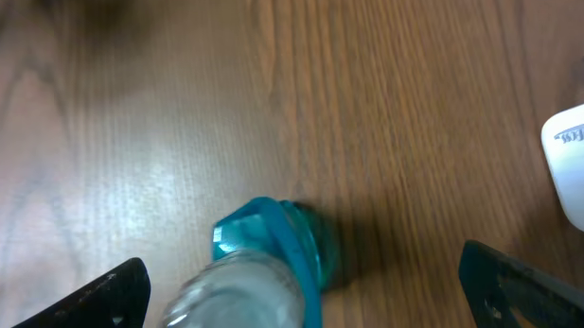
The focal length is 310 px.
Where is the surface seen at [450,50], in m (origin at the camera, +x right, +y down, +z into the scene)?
(0.130, -0.094, 0.251)

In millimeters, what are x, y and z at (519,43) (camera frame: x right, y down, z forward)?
(185, -99, 247)

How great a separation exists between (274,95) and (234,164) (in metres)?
0.07

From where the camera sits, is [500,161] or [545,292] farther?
[500,161]

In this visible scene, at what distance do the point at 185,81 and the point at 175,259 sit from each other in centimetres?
15.1

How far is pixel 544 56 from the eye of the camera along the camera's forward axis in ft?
0.80

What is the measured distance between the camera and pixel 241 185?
25.1cm

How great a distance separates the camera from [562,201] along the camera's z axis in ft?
0.72

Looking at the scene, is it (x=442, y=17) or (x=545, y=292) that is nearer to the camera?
(x=545, y=292)

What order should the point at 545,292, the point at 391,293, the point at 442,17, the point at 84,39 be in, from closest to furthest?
1. the point at 545,292
2. the point at 391,293
3. the point at 442,17
4. the point at 84,39

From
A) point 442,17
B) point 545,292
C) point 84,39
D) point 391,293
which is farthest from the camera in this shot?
point 84,39

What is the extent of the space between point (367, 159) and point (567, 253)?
160 mm

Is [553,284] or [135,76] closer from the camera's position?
[553,284]

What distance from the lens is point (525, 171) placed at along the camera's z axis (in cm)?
23.3

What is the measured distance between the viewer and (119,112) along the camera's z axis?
10.62 inches

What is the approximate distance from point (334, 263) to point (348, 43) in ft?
0.59

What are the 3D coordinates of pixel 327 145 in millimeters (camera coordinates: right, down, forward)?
(29, -15, 249)

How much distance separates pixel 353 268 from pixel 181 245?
0.14 meters

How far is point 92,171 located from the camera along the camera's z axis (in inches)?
10.41

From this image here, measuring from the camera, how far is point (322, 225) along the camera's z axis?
0.790ft

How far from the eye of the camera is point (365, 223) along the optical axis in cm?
23.8

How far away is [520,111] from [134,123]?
12.53 inches

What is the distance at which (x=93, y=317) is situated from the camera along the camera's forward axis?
6.5 centimetres
